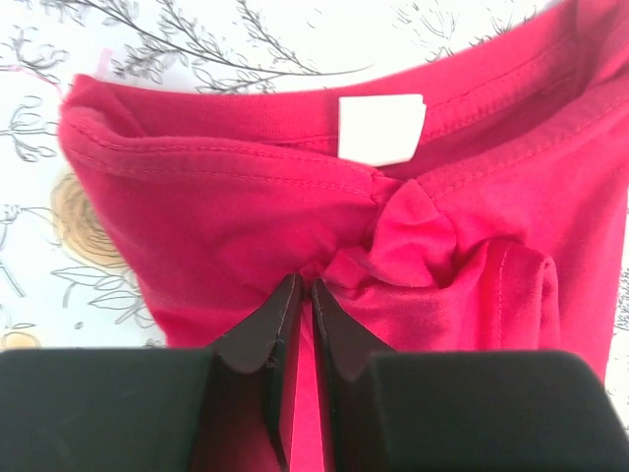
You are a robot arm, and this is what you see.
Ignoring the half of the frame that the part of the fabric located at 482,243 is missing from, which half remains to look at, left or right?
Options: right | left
right
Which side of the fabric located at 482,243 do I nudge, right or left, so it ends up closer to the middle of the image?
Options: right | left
right
